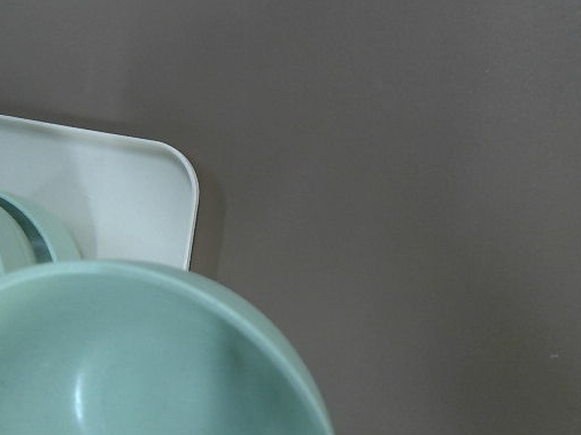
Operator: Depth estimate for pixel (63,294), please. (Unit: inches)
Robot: 7.4 inches, roughly.
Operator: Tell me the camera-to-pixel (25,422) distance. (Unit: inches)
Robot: I'd say 7.8 inches.
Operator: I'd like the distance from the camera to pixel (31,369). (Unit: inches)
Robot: Somewhere near 7.7 inches.
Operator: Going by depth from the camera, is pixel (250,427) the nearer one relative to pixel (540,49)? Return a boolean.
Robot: true
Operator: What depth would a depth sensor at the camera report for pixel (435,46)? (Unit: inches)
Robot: Approximately 12.4 inches.
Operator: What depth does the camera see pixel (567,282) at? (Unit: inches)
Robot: I'd estimate 12.1 inches.
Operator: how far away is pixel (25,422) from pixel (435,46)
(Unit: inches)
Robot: My estimate is 11.1 inches.
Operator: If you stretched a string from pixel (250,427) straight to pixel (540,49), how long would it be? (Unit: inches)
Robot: Best guess: 10.0 inches.
